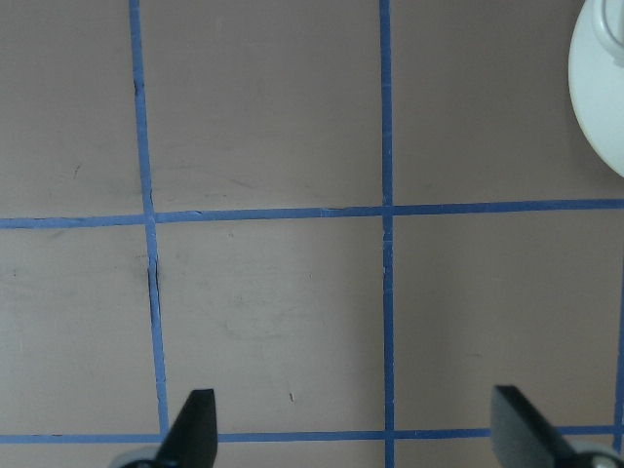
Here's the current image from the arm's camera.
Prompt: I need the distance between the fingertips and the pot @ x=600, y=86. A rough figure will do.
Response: 370mm

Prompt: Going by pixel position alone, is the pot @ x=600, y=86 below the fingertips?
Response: no

